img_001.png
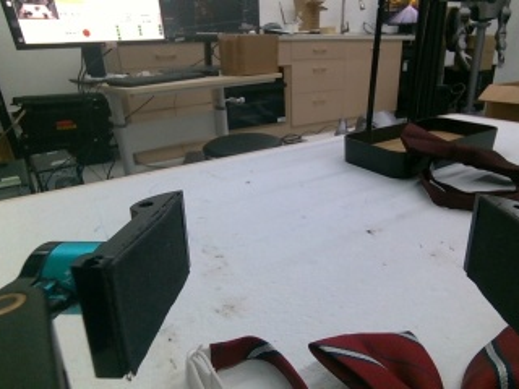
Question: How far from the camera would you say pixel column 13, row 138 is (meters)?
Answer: 2.25 m

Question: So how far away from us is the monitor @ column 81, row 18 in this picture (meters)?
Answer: 1.45 m

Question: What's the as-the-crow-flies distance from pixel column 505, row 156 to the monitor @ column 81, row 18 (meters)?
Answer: 1.59 m

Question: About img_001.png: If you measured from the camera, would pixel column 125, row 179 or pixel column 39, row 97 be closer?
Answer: pixel column 125, row 179

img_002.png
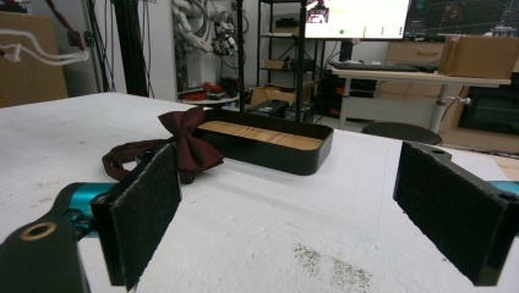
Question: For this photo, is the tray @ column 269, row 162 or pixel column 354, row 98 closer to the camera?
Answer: the tray @ column 269, row 162

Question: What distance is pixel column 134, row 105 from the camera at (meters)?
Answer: 0.55 m

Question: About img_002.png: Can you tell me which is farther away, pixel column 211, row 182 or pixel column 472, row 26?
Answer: pixel column 472, row 26

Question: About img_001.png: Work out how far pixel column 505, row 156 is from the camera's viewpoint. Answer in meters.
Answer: 0.42 m

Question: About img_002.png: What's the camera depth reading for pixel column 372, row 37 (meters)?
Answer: 1.57 m

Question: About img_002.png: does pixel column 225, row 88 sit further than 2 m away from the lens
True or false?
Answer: true

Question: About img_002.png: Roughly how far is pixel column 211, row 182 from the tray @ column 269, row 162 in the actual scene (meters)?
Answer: 0.07 m

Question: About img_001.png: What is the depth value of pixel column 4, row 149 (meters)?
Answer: 2.08 m

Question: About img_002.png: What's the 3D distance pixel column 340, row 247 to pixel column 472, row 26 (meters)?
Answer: 1.78 m

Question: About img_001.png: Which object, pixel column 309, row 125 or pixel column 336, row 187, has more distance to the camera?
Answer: pixel column 309, row 125

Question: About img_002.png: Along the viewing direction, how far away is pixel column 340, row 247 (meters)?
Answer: 0.19 m

